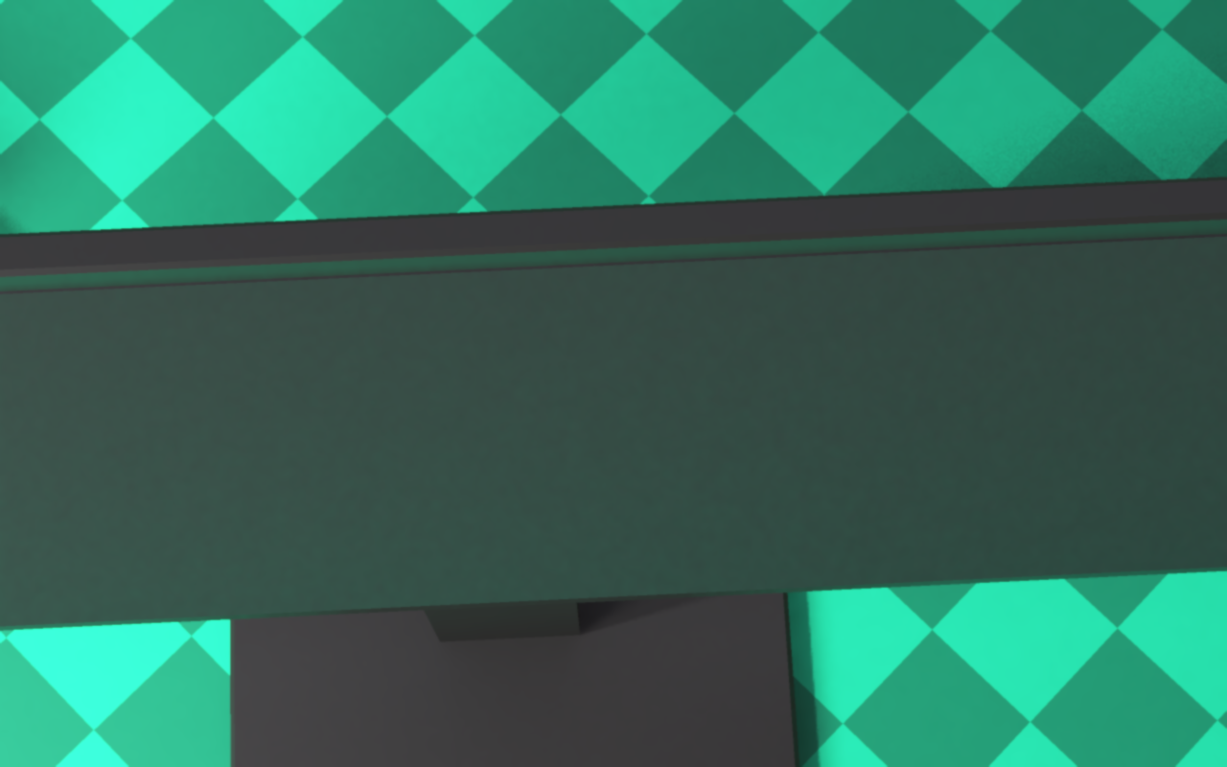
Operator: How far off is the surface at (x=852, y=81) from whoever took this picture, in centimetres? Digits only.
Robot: 94.3
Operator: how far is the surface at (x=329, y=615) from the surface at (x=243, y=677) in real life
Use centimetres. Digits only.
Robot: 4.1
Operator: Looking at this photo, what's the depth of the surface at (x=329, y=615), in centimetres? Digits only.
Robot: 87.3
